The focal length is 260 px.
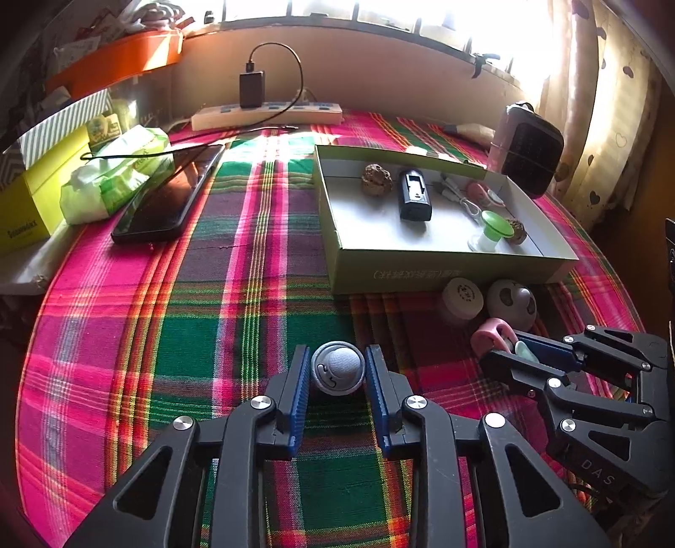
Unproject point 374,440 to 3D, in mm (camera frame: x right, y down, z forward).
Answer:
(18, 72, 106)

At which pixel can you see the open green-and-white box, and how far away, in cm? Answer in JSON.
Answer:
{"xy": [422, 265], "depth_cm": 14.0}

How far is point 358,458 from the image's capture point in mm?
100

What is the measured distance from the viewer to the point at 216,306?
14.0cm

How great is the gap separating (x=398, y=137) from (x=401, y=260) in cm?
34.1

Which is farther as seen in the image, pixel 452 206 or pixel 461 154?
pixel 461 154

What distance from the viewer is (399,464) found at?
0.323 ft

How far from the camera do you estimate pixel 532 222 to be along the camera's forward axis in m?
0.227

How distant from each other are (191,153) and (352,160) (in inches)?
7.64

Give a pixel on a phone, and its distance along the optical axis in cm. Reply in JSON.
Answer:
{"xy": [169, 198], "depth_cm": 19.1}

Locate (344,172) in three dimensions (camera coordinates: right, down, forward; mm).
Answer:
(7, -111, 237)

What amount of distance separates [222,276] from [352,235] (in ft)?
0.315

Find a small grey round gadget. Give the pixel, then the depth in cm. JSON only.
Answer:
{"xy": [338, 368], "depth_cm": 9.8}

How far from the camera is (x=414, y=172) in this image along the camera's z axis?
0.227 meters

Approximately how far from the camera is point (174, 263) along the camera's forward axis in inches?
6.12

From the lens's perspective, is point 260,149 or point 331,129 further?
point 331,129

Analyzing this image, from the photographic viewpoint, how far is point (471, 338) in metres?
0.143

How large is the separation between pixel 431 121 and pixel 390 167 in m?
0.428

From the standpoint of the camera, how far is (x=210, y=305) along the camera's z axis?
5.50 inches

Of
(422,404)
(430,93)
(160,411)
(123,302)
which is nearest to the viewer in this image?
(422,404)
